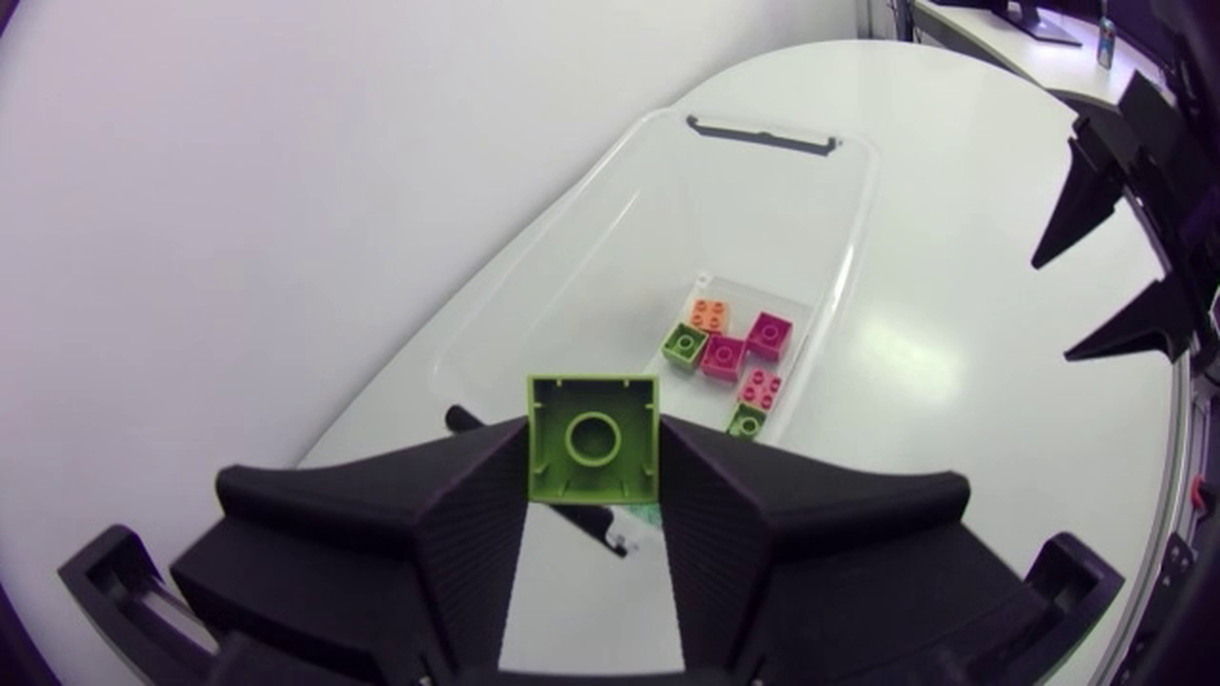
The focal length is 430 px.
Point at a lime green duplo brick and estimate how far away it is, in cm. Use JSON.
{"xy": [593, 439], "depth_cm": 10.3}
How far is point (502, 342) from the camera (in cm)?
27.0
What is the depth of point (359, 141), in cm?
39.6
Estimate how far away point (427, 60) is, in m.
0.402
